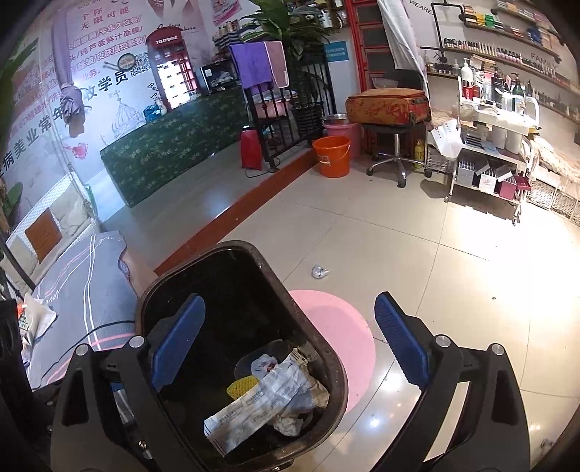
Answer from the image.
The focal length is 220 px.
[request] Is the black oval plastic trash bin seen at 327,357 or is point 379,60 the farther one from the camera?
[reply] Point 379,60.
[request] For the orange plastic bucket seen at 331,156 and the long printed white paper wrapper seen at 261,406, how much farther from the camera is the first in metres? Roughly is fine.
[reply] ~1.3 meters.
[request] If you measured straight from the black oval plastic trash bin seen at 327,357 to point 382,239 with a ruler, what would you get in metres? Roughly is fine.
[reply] ~1.0 meters.
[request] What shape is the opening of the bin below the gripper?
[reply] It is an oval or rounded rectangle.
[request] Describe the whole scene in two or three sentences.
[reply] A gripper with two blue-padded fingers is held over an open bin with some rubbish in it, in a room with a shiny tiled floor. To the left is a bed or couch with a blue cover, near a wall decorated with writing and drawings. Further back there are plants, a wheeled chair, a bucket, and a cart and shelves crowded with bottles and other small items.
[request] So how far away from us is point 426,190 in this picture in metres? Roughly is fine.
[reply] ~1.3 meters.
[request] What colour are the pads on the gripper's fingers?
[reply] Blue
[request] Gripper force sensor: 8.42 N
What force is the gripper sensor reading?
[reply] 8.42 N
